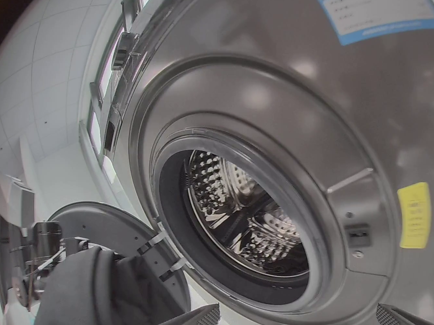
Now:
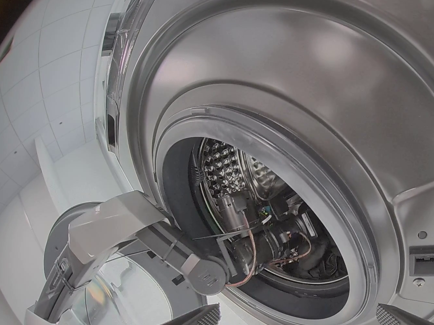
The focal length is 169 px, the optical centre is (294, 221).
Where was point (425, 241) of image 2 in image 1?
[352, 220]
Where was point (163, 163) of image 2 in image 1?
[162, 168]
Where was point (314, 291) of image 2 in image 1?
[289, 283]
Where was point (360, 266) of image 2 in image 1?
[312, 242]
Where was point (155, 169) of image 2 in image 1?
[153, 174]
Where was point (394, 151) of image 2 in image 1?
[322, 161]
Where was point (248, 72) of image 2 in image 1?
[235, 110]
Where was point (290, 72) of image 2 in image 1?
[261, 113]
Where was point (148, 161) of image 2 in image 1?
[145, 167]
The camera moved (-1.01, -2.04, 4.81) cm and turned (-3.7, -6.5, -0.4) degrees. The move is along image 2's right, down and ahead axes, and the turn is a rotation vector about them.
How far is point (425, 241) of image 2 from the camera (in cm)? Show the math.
Match in image 1: (352, 220)
Lens distortion: too large to triangulate
Depth ≈ 8.0 cm
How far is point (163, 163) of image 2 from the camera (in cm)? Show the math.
Match in image 1: (162, 168)
Lens distortion: too large to triangulate
Depth ≈ 15.9 cm
